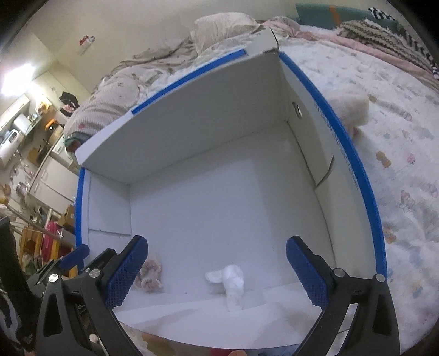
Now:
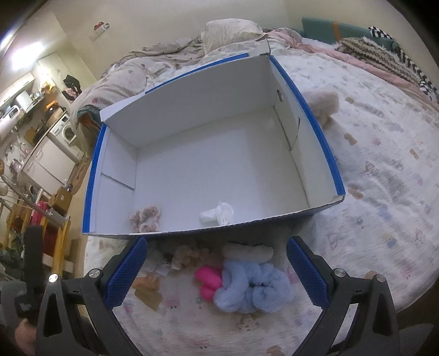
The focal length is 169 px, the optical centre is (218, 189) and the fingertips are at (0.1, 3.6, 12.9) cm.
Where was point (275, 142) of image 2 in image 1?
[292, 175]
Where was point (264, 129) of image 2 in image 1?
[278, 157]
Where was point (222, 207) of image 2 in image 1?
[231, 273]
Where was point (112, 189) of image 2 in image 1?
[105, 243]
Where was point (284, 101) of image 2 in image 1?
[304, 119]
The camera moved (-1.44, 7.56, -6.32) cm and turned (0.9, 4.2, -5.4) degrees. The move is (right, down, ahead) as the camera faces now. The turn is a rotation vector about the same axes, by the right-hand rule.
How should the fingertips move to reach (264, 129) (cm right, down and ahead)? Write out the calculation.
Same point in image 1: (278, 157)
Lens distortion: too large to triangulate
Depth by eye: about 28.4 cm
Right of the camera: about 8.3 cm
Down from the camera: about -10.9 cm
Offset = (right, down, depth) - fingertips = (8.3, -10.9, 28.4) - (0.1, 3.6, 12.9) = (8.2, -14.5, 15.5) cm
Is that point where the fingertips would close? no
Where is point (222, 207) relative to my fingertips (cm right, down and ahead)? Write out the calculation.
Same point in image 1: (231, 273)
Lens distortion: too large to triangulate
Depth by eye: about 24.7 cm
Right of the camera = (x - centre x) * depth / focal length = (222 - 218) * 24.7 / 169 = 0.6 cm
Down from the camera = (y - centre y) * depth / focal length = (207 - 189) * 24.7 / 169 = 2.6 cm
Offset = (right, down, depth) - fingertips = (0.6, 2.6, 24.7) - (0.1, 3.6, 12.9) = (0.5, -1.0, 11.8) cm
Is that point where the fingertips would close? no
